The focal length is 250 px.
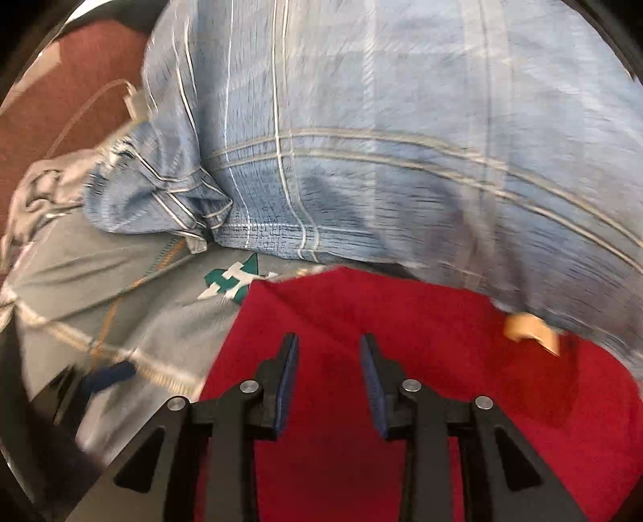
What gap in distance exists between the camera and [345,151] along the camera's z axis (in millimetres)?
149

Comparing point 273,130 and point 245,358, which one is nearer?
point 245,358

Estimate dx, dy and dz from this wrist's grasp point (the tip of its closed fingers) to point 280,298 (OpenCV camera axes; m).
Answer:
(-0.032, -0.017, 0.036)

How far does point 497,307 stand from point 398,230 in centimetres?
9.8

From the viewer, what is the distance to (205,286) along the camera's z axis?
22.8 centimetres

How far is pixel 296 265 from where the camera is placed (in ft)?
0.766

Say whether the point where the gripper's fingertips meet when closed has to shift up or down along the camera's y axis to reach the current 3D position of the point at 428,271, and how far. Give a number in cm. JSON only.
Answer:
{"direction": "up", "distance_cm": 3.5}

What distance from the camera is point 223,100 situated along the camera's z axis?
0.618ft

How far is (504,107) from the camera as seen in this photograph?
0.087 m

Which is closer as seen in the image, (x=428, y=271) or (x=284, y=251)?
(x=428, y=271)

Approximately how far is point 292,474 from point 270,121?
0.240 m

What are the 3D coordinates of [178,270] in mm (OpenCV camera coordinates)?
(-170, 1, 246)

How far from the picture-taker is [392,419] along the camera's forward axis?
2.56 inches

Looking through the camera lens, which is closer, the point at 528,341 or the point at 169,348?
the point at 528,341

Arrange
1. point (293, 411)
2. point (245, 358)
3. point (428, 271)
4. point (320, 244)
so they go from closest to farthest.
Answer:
point (293, 411)
point (245, 358)
point (428, 271)
point (320, 244)

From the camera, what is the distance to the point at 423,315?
0.499 ft

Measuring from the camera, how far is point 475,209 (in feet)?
0.407

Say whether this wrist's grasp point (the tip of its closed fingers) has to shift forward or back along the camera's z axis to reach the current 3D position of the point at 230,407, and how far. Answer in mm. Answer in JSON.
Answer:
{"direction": "back", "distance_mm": 66}

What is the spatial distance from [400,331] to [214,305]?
5.94 inches

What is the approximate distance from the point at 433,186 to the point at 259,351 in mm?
147

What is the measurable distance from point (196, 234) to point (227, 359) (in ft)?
0.528

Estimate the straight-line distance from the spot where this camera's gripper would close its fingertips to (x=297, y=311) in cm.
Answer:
3.8

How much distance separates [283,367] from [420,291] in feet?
0.377

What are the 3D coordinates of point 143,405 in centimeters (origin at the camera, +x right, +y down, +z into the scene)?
(-15.2, 11.3, 13.8)

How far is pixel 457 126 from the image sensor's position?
10.8cm

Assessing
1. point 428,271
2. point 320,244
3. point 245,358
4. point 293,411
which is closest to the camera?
point 293,411

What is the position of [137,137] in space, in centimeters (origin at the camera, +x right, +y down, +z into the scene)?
(-25.2, -17.6, 21.9)
